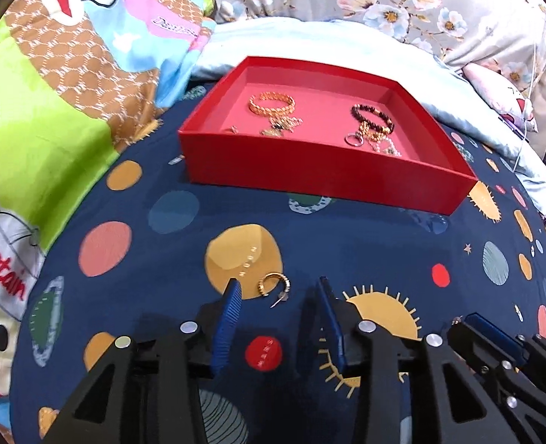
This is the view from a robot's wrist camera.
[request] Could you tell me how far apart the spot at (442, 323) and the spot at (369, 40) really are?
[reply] 1.055 meters
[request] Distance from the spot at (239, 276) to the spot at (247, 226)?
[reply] 0.032 meters
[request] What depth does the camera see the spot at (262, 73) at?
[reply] 0.301 meters
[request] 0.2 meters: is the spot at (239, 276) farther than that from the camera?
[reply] no
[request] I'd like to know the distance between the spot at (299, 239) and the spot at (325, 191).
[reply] 0.045 meters
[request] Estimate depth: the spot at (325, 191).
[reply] 0.169 meters
